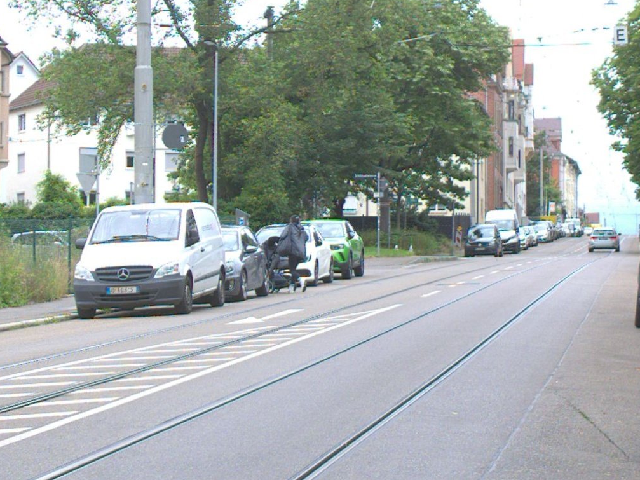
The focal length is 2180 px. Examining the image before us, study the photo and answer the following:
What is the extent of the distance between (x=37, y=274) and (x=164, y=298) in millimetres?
4531

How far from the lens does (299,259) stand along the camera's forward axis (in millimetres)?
45280

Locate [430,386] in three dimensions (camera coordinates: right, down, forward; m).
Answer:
(0.98, 1.29, 19.41)

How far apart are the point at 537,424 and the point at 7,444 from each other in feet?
13.7

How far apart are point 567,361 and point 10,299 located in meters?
15.6

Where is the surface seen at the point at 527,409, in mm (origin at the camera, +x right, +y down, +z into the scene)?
(1648, 1340, 17435)

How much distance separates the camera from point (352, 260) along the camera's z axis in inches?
2043

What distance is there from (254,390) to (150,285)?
16.3 meters

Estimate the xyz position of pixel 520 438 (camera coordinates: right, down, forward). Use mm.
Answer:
(1381, 1360, 15120)

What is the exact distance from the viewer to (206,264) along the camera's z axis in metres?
35.5

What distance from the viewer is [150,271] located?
35.2 meters

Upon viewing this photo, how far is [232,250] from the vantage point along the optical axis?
124ft

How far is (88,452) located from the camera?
45.3ft

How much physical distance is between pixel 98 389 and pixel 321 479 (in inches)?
279

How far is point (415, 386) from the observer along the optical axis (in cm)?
1944

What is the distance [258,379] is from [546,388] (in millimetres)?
2630

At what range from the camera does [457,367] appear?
21732 mm

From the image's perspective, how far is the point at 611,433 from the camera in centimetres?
1596
